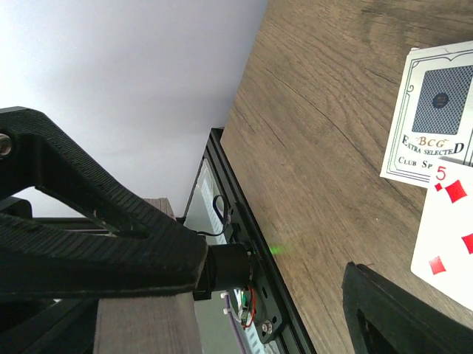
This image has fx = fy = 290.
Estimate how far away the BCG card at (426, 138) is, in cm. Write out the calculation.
Physical span ≈ 9.0 cm
Endpoints: (426, 49), (426, 186)
Span in pixels = 186 − 49 = 137 px
Distance from the camera = focal length × physical span ÷ span in pixels = 290 × 9.0 ÷ 137 = 19.1 cm
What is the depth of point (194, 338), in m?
0.057
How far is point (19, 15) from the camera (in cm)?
40.2
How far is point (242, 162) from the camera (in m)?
0.472
